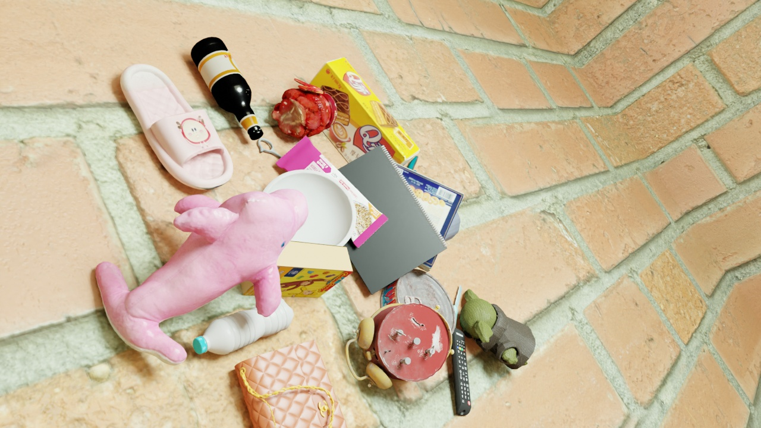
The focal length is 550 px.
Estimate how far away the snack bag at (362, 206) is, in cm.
89.0
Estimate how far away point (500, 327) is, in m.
0.946
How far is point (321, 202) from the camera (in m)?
0.821
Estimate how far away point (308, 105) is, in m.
0.909
